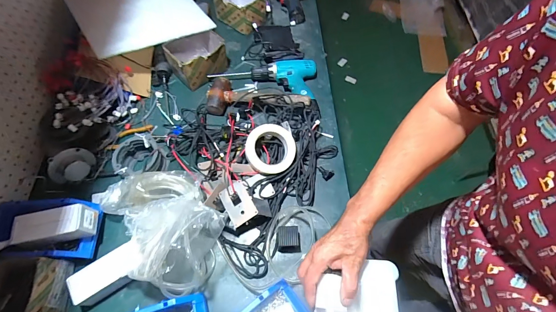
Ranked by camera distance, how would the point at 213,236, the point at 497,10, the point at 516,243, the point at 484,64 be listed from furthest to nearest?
1. the point at 497,10
2. the point at 213,236
3. the point at 484,64
4. the point at 516,243

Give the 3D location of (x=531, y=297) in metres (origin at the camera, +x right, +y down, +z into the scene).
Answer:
(0.226, 0.126, 0.255)

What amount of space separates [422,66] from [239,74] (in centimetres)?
155.0

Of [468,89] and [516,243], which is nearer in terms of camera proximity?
[516,243]

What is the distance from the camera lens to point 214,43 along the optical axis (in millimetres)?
839

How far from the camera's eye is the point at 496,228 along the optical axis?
0.963 ft

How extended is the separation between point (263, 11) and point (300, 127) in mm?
424

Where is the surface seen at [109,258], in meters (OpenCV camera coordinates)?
(-0.327, 0.199, 0.554)

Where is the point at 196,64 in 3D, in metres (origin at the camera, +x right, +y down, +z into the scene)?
(-0.212, -0.241, 0.750)

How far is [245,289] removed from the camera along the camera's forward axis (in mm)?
581

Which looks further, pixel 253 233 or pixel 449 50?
pixel 449 50

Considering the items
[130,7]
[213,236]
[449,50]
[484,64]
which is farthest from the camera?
[449,50]

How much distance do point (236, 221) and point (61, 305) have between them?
356mm

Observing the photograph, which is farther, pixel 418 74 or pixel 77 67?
pixel 418 74

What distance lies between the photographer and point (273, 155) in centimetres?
70.4

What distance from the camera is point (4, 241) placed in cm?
53.3

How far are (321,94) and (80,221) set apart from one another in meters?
0.656

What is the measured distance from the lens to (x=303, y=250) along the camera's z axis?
2.024 feet

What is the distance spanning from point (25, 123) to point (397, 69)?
6.167 feet

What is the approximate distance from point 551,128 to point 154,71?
86.4cm

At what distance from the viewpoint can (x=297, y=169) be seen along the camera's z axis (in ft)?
2.224

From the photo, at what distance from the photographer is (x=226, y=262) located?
60.7 cm

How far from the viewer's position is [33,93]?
2.195ft
